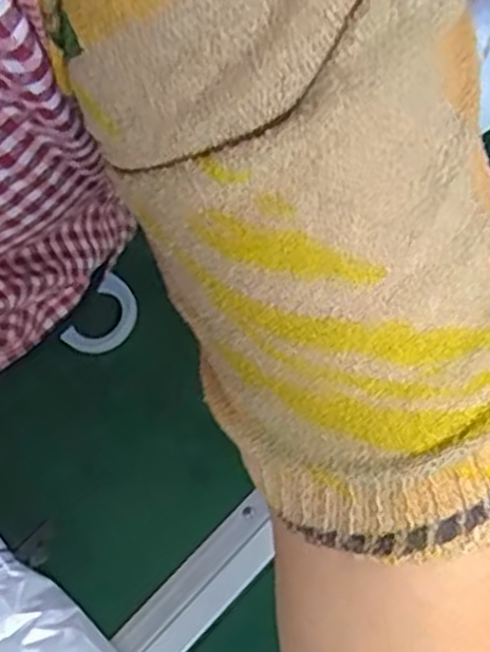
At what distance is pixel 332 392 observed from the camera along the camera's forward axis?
0.219 meters

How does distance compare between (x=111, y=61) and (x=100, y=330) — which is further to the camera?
(x=100, y=330)

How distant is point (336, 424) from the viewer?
0.224m

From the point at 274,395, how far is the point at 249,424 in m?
0.025

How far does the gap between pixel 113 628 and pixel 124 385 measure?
164 mm

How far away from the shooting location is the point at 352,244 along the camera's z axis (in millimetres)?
203

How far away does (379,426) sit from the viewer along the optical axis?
22.1cm

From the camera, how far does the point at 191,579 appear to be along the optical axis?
19.82 inches

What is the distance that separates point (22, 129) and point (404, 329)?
0.461 feet

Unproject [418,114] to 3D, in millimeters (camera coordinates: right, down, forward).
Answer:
(44, -52, 202)

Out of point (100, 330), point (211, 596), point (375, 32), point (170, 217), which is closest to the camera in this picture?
point (375, 32)

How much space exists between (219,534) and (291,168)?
362 mm

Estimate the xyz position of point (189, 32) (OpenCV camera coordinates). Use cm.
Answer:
(-1.1, -6.3, 18.3)

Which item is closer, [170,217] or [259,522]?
[170,217]

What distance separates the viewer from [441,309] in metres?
0.215

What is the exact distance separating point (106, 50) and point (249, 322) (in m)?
0.074

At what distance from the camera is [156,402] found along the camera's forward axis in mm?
558

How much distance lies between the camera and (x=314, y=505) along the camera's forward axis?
24.5cm

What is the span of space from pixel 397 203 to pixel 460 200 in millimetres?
24

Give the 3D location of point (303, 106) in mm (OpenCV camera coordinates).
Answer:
(14, -49, 186)

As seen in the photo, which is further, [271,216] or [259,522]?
[259,522]

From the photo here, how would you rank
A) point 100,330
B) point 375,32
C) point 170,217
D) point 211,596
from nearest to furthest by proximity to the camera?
point 375,32 < point 170,217 < point 211,596 < point 100,330

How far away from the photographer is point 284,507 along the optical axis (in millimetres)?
257
